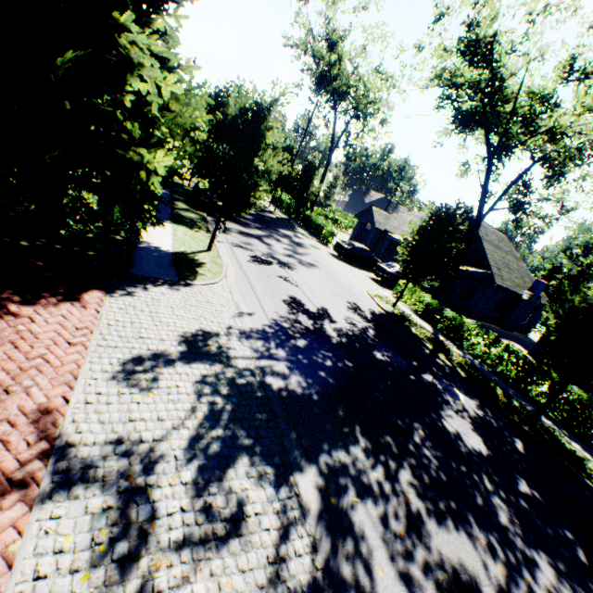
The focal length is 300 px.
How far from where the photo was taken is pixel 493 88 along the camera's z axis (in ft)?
45.4

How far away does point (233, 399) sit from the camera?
222 inches

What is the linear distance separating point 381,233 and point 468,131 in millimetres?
19634

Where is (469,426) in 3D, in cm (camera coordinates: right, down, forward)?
(502, 378, 861)

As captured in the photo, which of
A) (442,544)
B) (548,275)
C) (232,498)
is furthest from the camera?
(548,275)

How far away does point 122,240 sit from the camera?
10.2m

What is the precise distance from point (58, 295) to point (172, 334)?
2402 millimetres

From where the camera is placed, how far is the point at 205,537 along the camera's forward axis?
3.50 metres

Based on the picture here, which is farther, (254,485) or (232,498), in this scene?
(254,485)

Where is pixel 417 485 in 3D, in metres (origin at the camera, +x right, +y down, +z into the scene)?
(2.33, 3.64, 5.72)

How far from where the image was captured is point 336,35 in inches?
1092

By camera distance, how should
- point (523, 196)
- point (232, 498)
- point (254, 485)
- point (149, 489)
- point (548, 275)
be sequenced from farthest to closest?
1. point (548, 275)
2. point (523, 196)
3. point (254, 485)
4. point (232, 498)
5. point (149, 489)

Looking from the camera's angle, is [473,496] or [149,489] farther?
[473,496]

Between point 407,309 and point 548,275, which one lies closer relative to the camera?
point 407,309

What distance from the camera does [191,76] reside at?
762 centimetres

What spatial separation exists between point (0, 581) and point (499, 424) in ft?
38.2

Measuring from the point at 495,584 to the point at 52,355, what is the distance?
7882 millimetres

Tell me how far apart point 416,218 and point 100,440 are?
38838 mm

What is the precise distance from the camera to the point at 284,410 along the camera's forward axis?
19.7ft

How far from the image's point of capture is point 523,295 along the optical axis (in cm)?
2602

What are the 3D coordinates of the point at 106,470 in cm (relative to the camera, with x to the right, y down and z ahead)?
(-241, 220, 375)

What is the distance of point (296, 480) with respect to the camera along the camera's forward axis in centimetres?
471

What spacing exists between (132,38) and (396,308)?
50.9ft
